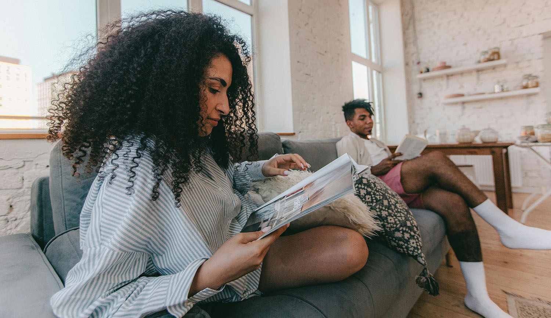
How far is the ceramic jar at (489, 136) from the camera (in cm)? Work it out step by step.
Edge pixels: (478, 135), (498, 135)
True span ~ 19.8 cm
Span in the image = 498 - 478 = 20 px
Focal length ~ 280 px
Distance from the camera = focal length * true span / span in the image = 280 * 19.8 / 20 = 277.2 cm
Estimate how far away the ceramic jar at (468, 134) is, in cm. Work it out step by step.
Edge pixels: (456, 132), (478, 132)
True span ~ 22.7 cm
Span in the image = 478 - 456 = 22 px
Distance from the camera = focal length * true span / span in the image = 280 * 22.7 / 22 = 288.9 cm
